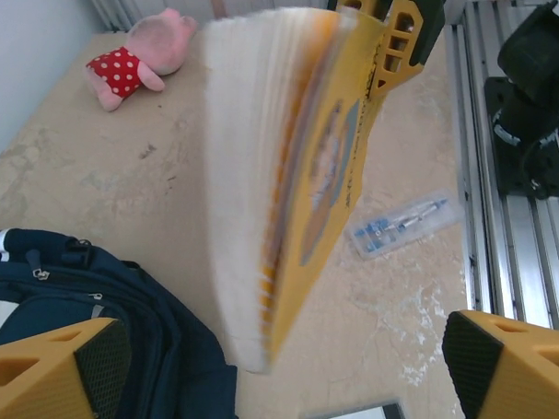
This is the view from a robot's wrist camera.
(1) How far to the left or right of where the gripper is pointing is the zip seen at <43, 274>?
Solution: 26.2 cm left or so.
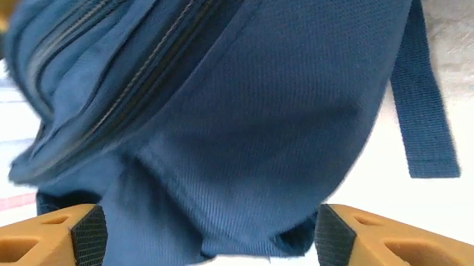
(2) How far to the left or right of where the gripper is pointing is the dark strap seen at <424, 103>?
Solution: 11.7 cm right or so.
